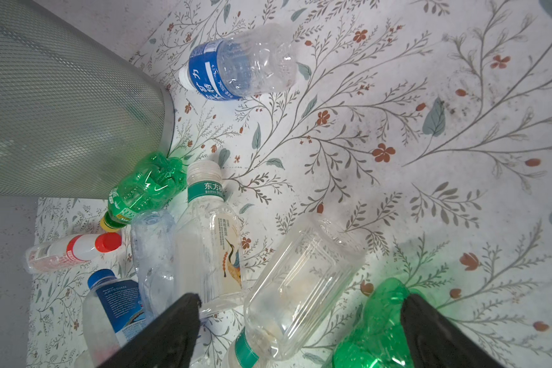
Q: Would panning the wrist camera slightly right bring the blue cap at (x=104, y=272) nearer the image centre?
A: no
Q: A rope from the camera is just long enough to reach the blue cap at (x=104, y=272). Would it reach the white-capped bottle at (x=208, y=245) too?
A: yes
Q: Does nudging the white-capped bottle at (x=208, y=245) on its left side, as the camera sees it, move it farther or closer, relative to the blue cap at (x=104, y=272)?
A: farther
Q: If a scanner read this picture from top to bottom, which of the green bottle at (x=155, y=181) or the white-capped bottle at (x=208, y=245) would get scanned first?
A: the green bottle
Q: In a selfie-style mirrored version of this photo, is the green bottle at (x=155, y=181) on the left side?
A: no
